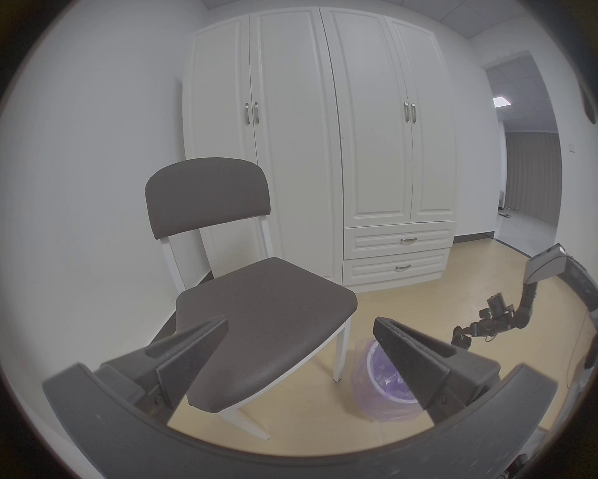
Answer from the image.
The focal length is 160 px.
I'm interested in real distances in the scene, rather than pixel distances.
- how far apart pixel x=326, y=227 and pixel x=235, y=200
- 0.484 metres
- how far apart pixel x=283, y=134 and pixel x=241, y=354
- 0.811 metres
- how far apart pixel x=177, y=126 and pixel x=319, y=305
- 1.359 metres
